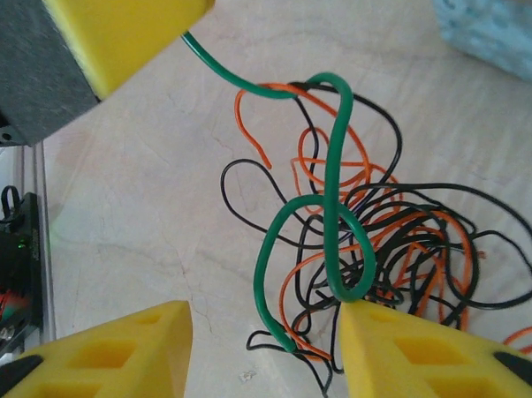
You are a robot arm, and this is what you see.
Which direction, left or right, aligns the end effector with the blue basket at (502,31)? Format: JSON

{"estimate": "right"}

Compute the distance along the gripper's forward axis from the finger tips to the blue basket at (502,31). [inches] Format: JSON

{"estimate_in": 4.2}

